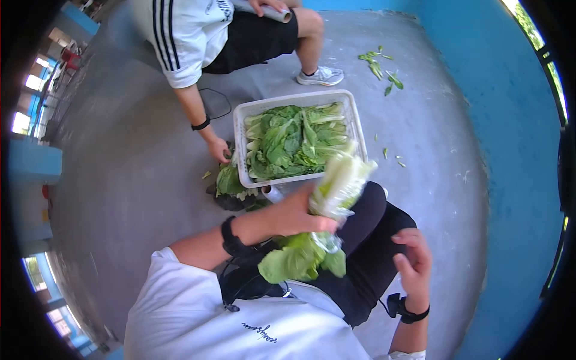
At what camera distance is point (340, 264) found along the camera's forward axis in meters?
0.286

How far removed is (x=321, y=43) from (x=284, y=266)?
81.2 centimetres

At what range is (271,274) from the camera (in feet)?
0.926

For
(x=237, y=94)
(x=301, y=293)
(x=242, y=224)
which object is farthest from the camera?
(x=237, y=94)

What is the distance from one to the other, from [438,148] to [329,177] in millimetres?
1326

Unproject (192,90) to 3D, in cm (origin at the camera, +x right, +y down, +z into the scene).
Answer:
(-30.2, -24.6, 47.2)

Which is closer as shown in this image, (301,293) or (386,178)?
(301,293)

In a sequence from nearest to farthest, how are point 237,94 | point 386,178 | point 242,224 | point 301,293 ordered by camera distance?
point 242,224
point 301,293
point 237,94
point 386,178

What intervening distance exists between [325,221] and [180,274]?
0.253 m

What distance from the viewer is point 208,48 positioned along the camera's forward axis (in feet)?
1.605

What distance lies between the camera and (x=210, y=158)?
3.427ft

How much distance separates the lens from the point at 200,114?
553 mm

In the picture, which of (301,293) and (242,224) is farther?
(301,293)

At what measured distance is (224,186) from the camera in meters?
0.758

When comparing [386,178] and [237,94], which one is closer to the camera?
[237,94]

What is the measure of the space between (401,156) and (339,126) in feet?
1.668

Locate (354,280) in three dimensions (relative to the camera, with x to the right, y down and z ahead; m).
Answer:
(0.178, 0.306, 0.433)

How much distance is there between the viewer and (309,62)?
0.804 metres

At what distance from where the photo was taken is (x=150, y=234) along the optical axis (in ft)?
3.375

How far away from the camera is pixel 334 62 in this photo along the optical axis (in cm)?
107.4

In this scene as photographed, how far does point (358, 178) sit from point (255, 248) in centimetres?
21.4

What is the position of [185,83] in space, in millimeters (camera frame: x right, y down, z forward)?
(-302, -252, 426)

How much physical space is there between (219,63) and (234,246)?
24.61 inches
